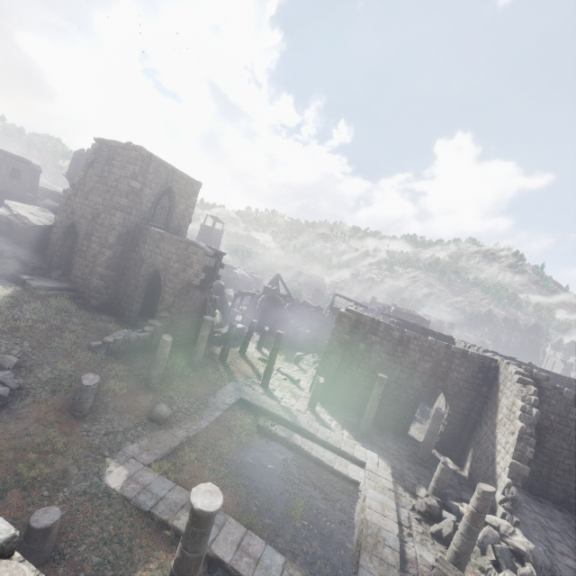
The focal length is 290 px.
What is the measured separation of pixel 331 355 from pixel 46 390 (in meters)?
15.8

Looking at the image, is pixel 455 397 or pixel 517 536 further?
pixel 455 397

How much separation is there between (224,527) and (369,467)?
8.21m

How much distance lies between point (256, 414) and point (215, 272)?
9.86m

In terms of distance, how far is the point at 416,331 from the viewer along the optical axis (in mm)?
28344

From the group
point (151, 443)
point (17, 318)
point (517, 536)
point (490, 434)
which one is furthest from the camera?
point (490, 434)

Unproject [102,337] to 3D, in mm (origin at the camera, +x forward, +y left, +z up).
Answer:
(15281, 9861, -2603)

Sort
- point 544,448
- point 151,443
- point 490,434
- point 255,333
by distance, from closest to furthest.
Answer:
point 151,443 < point 490,434 < point 544,448 < point 255,333

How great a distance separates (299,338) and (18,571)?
96.4ft

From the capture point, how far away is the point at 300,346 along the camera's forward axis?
31.8 meters

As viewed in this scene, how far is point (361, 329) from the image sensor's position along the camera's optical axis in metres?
20.5

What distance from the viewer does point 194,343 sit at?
2078 cm

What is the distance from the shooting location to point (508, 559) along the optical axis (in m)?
10.8

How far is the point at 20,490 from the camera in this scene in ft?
25.2

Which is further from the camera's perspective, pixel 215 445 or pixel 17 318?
pixel 17 318

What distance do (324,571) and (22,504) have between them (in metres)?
8.65

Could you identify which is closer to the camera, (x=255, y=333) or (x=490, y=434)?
(x=490, y=434)

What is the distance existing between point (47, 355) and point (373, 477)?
15.4m

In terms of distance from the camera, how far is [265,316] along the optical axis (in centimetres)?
3262

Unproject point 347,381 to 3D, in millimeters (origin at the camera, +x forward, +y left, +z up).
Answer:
(20719, -4306, -6701)

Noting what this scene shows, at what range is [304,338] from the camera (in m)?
31.6

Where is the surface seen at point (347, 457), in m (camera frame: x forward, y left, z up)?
(14.71, -3.06, -8.67)

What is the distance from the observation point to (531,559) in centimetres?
1120
